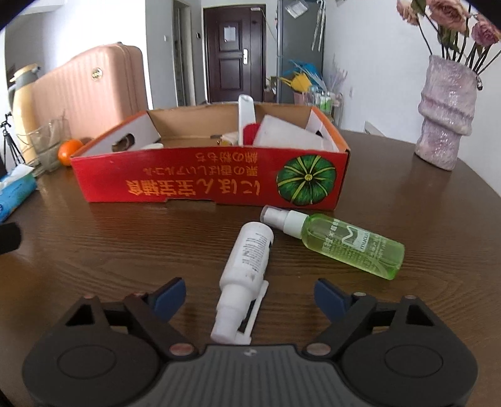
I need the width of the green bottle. 31 millimetres.
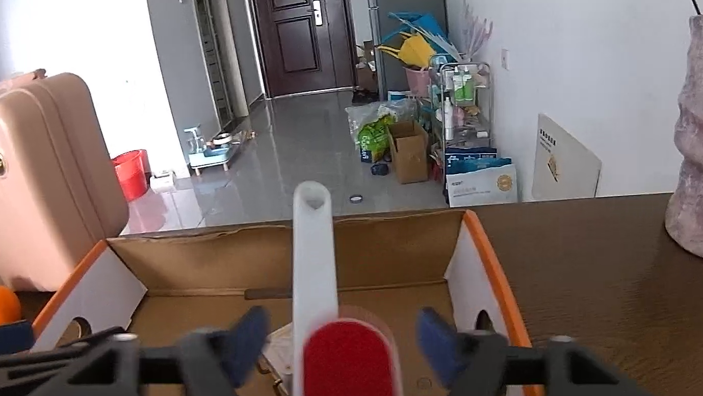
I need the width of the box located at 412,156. 198 millimetres.
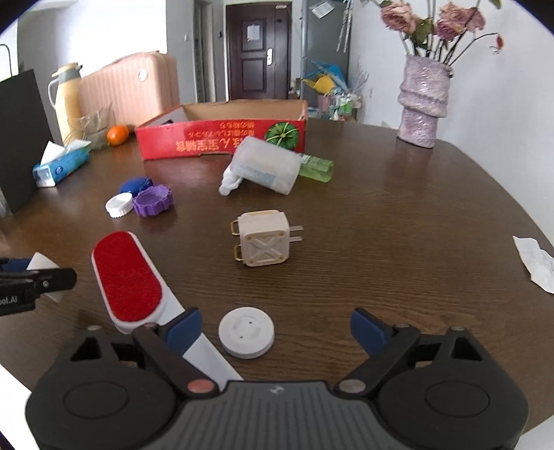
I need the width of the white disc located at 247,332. 41 millimetres.
